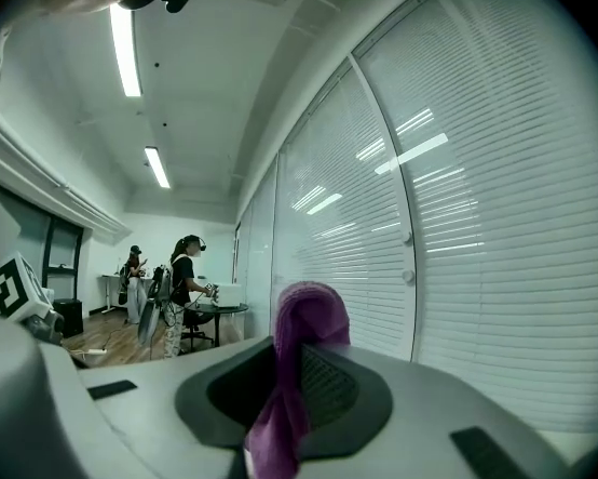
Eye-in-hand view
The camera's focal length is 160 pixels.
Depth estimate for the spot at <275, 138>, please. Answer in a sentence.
The range from the camera to the spot at <275, 138> is 1.76 meters.
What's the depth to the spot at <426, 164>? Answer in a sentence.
The camera sees the spot at <426, 164> at a depth of 0.40 meters.
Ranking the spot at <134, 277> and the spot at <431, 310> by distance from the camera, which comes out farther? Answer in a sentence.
Measured from the camera, the farther of the spot at <134, 277> and the spot at <431, 310> is the spot at <134, 277>.
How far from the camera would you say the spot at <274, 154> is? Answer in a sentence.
The distance from the camera to the spot at <274, 154> is 1.72 meters.
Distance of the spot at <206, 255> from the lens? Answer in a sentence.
Along the camera's viewing axis, the spot at <206, 255> is 3.82 meters out.
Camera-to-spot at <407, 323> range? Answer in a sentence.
The camera sees the spot at <407, 323> at a depth of 0.36 meters.
